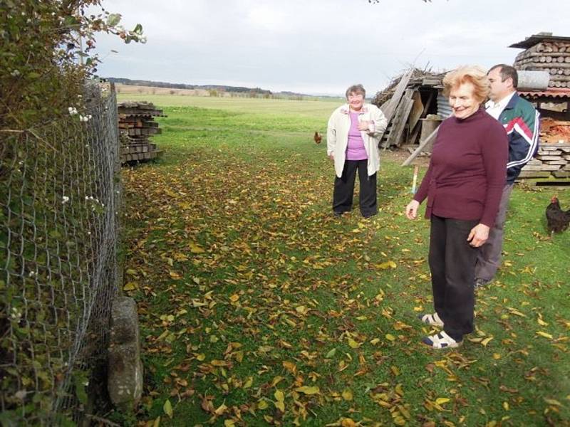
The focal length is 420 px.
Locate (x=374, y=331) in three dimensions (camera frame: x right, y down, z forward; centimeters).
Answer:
(90, 119, 416)

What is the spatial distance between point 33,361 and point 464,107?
3.20 m

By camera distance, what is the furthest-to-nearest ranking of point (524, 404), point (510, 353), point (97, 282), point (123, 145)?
point (123, 145) > point (510, 353) > point (524, 404) > point (97, 282)

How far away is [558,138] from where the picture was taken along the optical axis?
33.2ft

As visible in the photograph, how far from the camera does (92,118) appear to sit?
11.4 ft

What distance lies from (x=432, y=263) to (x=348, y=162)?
3721mm

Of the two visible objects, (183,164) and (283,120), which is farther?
(283,120)

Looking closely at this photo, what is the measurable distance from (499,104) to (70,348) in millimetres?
4581

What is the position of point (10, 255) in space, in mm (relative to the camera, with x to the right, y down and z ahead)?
(-1025, 156, 1549)

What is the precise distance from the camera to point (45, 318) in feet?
5.82

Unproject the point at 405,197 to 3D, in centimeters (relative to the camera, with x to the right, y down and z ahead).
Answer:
(261, -35, 896)

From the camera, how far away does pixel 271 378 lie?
3443 mm

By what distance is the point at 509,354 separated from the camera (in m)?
3.78

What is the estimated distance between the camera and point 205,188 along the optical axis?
9.30 meters

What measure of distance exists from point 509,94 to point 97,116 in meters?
4.20

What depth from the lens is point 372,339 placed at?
13.2ft

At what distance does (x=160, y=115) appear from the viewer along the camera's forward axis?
39.3 feet

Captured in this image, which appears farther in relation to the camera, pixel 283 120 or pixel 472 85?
pixel 283 120

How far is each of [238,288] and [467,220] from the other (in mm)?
2654

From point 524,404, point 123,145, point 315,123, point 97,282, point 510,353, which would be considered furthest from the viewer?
point 315,123

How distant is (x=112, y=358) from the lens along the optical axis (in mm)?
2797

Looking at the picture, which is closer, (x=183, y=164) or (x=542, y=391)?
(x=542, y=391)

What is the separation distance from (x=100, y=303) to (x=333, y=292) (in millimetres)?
2667
